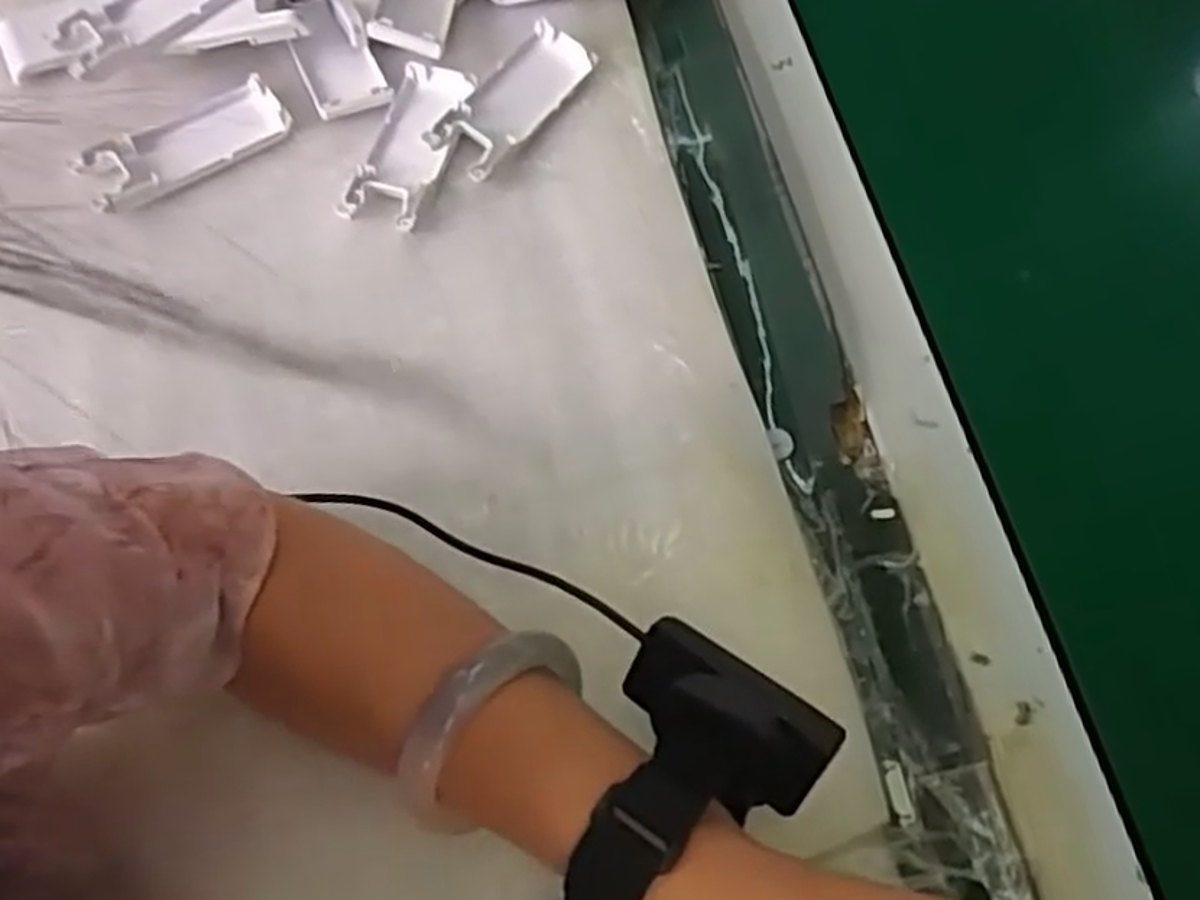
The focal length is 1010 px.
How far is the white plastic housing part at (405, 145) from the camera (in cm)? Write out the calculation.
Edge pixels: (423, 63), (347, 218)
Real size ≈ 8.7 cm
Size in the image = √((423 − 347)² + (218 − 63)²) = 173 px
Depth = focal length × real size / size in the image = 1010 × 8.7 / 173 = 50.8 cm
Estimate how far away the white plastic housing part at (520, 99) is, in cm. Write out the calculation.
Edge pixels: (593, 53), (470, 178)
Real size ≈ 9.0 cm
Size in the image = √((593 − 470)² + (178 − 53)²) = 175 px
Depth = focal length × real size / size in the image = 1010 × 9.0 / 175 = 51.9 cm
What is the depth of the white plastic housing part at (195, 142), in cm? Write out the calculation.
Edge pixels: (93, 201), (289, 112)
Real size ≈ 10.8 cm
Size in the image = √((289 − 93)² + (201 − 112)²) = 215 px
Depth = focal length × real size / size in the image = 1010 × 10.8 / 215 = 50.7 cm
